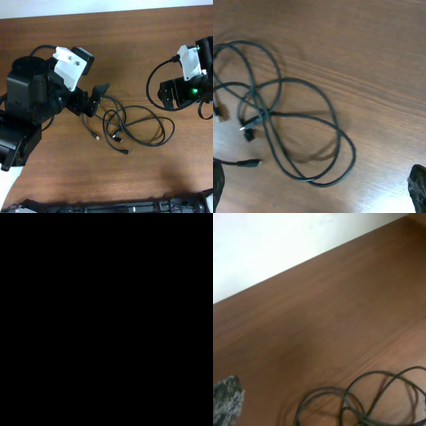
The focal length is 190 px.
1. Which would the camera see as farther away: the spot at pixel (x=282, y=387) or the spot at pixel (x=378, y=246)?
The spot at pixel (x=378, y=246)
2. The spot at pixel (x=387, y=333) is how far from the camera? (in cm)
Approximately 51.3 centimetres
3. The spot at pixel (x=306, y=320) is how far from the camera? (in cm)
Approximately 54.4 centimetres
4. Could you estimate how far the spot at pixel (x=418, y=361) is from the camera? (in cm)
Approximately 46.3 centimetres
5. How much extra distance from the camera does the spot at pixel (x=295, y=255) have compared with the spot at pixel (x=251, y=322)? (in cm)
Approximately 9.8 centimetres
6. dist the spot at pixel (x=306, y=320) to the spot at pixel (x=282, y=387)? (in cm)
Approximately 18.8 centimetres
